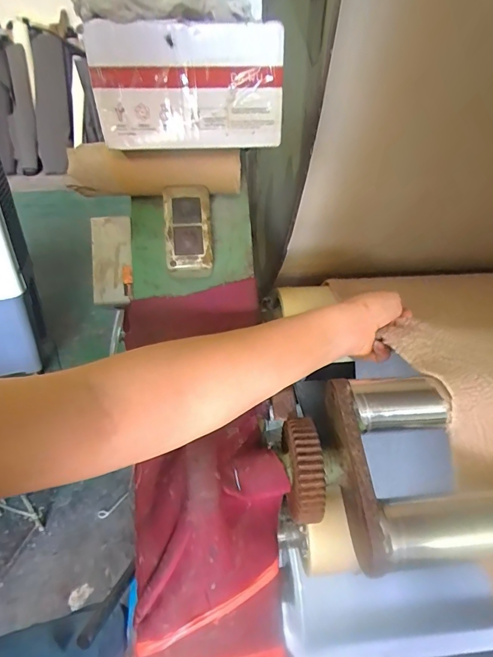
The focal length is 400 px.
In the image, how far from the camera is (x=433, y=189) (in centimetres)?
51.7

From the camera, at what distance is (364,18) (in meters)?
0.34

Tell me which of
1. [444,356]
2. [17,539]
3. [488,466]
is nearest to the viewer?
[488,466]

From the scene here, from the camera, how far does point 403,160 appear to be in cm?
47.5

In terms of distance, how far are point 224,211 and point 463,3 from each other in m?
0.28

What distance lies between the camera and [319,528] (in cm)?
71.4

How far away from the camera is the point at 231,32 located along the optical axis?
298mm

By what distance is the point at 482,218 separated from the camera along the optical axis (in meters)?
0.56

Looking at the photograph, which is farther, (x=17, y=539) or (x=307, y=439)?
(x=17, y=539)

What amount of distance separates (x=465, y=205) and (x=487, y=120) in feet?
0.38

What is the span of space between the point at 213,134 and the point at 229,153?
0.86 inches

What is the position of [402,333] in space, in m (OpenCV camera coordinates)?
(0.161, 0.005, 0.418)

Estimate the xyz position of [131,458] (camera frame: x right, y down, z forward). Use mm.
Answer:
(-82, 94, 289)

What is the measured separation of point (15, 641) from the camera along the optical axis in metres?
0.52

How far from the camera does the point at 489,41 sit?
1.287 ft

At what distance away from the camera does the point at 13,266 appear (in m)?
1.97

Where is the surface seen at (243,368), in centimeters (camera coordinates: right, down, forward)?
(-0.3, 3.3, 32.5)

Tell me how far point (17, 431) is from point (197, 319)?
189 mm

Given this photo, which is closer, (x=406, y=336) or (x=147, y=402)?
(x=147, y=402)

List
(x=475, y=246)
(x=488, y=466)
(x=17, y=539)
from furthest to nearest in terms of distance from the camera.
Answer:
(x=17, y=539) > (x=475, y=246) > (x=488, y=466)

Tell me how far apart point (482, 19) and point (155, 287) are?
39.4 centimetres

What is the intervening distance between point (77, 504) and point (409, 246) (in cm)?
165.5

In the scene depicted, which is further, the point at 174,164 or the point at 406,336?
the point at 406,336
